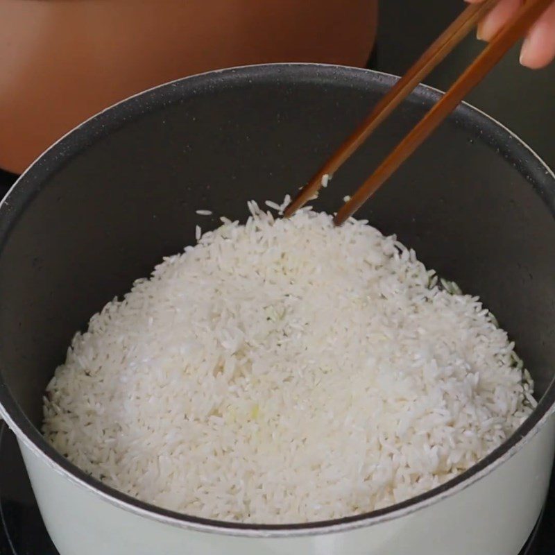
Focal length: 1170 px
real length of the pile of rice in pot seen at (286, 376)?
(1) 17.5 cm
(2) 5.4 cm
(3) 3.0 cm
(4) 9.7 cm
1
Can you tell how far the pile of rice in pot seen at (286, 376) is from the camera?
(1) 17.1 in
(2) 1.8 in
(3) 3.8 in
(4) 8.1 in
1
